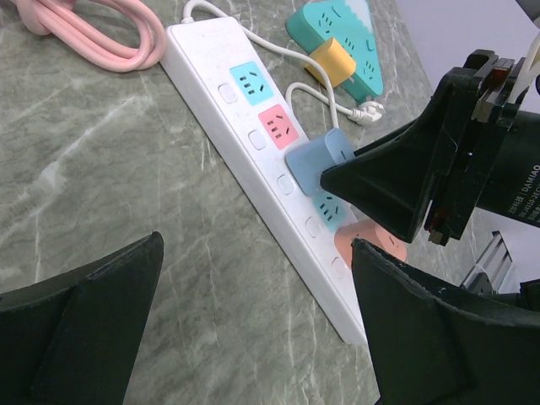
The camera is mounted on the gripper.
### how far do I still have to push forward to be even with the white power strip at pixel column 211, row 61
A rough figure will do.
Approximately 16 cm.

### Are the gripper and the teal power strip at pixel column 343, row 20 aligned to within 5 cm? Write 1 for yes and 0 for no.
0

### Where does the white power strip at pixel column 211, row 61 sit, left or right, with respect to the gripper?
Left, no doubt.

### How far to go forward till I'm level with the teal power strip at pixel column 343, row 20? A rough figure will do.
Looks like 35 cm.

